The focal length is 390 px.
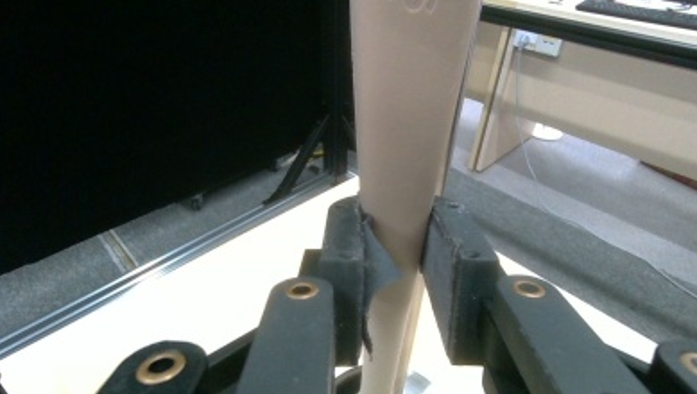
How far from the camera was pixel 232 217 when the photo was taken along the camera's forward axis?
5.553 ft

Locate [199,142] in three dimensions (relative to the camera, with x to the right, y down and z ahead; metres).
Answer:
(-0.561, -0.207, 1.486)

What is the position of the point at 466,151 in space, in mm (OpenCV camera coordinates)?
(640, -247, 2094)

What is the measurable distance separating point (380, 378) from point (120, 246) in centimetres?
165.0

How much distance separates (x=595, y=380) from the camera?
0.050 m

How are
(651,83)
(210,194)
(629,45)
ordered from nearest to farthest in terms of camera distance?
(629,45) < (651,83) < (210,194)

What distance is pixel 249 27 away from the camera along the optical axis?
1.380m

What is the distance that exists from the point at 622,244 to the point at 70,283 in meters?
2.074

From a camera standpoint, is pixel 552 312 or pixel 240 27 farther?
pixel 240 27

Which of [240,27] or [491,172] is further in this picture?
[491,172]

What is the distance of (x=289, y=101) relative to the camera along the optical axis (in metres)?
1.664

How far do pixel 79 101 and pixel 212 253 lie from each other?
955 millimetres

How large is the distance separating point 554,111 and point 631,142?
0.295 m

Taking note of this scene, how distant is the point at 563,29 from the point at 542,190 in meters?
0.923

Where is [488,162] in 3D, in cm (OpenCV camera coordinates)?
(71.4, -17.8, 197.0)

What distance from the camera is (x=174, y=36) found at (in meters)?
1.230

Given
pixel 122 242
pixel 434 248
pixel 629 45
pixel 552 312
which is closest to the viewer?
pixel 552 312

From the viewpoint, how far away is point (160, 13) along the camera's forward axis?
117.0cm

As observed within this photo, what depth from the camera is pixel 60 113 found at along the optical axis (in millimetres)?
1133

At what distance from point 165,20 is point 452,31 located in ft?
4.459

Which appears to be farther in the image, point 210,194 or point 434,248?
point 210,194

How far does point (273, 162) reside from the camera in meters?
1.960

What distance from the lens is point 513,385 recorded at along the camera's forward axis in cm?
6.7
